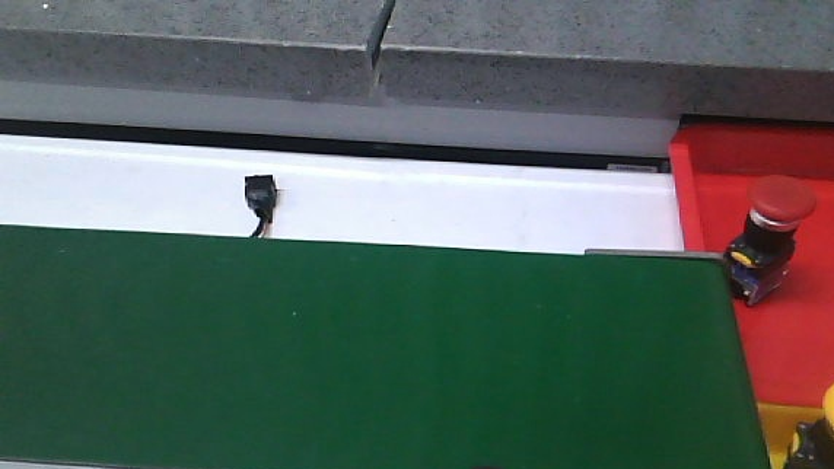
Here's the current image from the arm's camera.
**open gripper how much for the red-capped button?
(A) 2.0 centimetres
(B) 3.6 centimetres**
B

**How much distance separates the camera from the red-capped button?
(A) 41.3 centimetres
(B) 69.6 centimetres**
A

